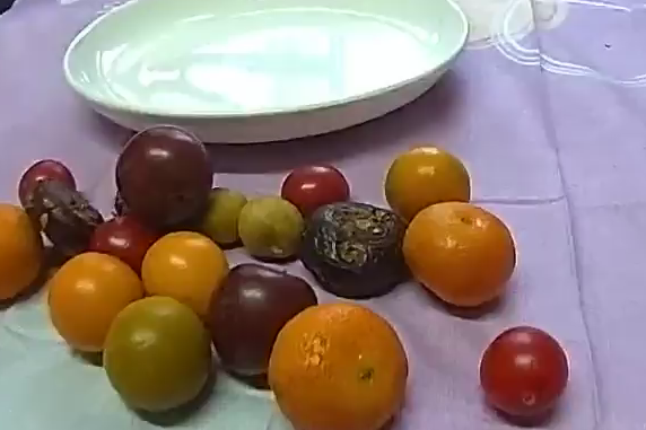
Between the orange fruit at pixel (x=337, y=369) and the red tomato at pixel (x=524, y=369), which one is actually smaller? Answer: the red tomato
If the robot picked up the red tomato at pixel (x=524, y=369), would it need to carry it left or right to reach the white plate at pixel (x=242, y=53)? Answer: left
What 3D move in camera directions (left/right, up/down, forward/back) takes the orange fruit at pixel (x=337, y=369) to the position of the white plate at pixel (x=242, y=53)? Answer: left by 3.6 in, up by 6.6 in, forward by 9.4 in
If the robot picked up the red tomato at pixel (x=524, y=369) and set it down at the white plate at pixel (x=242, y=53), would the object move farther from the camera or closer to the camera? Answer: farther
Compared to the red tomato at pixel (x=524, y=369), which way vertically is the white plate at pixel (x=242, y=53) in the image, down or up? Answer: up
